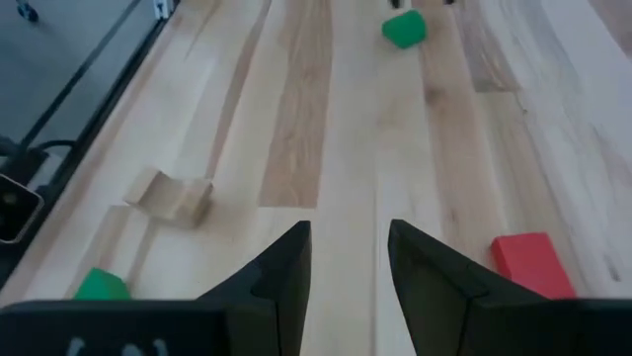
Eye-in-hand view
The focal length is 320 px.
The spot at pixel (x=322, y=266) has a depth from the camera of 0.212m.
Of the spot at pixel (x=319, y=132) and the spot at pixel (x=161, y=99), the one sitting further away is the spot at pixel (x=161, y=99).
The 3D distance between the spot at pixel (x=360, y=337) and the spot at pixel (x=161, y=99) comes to 0.303m.
